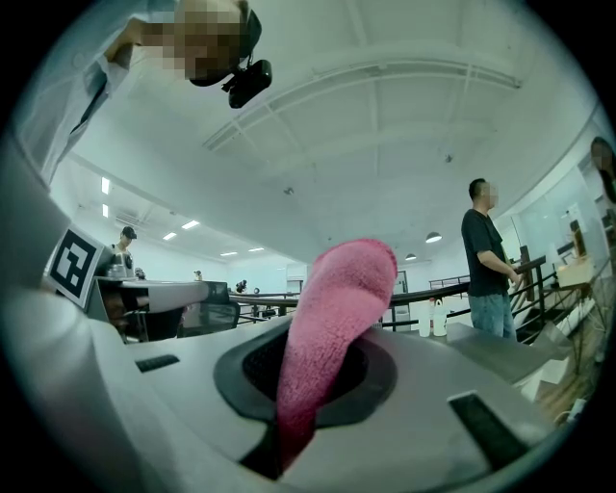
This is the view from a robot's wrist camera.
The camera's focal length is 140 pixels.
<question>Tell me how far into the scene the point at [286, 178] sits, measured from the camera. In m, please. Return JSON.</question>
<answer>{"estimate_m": 3.223}</answer>
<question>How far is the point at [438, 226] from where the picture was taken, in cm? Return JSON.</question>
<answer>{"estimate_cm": 479.1}</answer>
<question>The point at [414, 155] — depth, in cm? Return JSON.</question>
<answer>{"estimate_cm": 242.3}</answer>
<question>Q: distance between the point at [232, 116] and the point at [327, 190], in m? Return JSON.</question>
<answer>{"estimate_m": 2.677}</answer>
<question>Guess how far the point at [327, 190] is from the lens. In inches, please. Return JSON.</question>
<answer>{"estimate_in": 144.3}</answer>
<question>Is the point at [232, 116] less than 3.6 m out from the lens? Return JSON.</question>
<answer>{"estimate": true}</answer>
